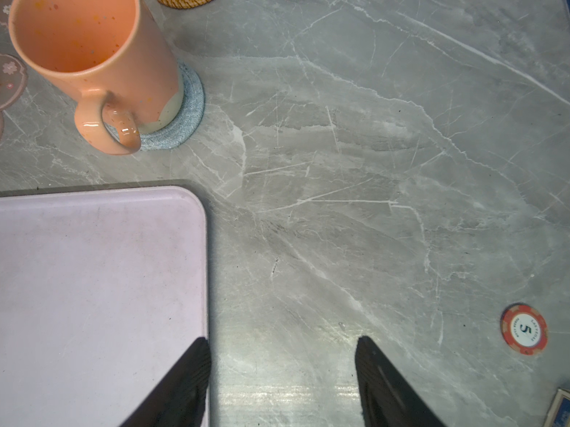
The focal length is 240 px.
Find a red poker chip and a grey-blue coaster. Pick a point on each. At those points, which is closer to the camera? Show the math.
Red poker chip: at (523, 324), depth ≈ 22.1 cm
Grey-blue coaster: at (168, 138), depth ≈ 25.2 cm
Compare the depths: 22.1 < 25.2
Closer: red poker chip
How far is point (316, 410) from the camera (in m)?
0.214
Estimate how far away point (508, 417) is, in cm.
21.1
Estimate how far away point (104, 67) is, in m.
0.162
